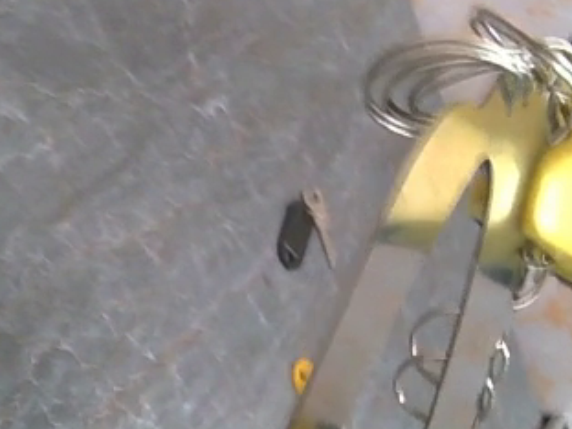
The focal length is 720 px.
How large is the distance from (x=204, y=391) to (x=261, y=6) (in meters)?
0.258

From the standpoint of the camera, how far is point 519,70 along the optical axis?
141 mm

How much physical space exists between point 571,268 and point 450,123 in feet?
0.186

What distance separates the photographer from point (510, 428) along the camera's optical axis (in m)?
0.649

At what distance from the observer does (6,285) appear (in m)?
0.267

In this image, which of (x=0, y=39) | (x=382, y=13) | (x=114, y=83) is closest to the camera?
(x=0, y=39)

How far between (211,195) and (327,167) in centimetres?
13.0

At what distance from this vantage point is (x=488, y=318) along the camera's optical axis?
15.8cm

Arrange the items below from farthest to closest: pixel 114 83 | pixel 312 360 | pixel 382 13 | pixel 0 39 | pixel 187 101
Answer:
pixel 382 13, pixel 312 360, pixel 187 101, pixel 114 83, pixel 0 39

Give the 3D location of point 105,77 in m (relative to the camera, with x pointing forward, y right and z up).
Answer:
(0.340, -0.087, 0.066)

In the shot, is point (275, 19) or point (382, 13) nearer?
point (275, 19)

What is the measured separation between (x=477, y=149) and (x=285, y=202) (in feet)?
1.010

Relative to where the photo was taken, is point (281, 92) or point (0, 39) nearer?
point (0, 39)

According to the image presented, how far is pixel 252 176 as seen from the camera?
421 millimetres

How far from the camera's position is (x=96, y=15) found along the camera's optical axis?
34.5cm

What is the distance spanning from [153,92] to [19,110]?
88 millimetres

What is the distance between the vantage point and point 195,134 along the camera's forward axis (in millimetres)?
387

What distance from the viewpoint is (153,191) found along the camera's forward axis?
349mm

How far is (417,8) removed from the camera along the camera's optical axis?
2.526 ft

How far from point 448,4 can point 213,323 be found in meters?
0.512

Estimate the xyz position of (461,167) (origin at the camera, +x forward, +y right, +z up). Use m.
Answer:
(0.132, 0.030, 0.008)

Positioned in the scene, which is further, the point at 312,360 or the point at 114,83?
the point at 312,360

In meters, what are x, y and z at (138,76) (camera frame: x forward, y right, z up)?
(0.360, -0.075, 0.070)
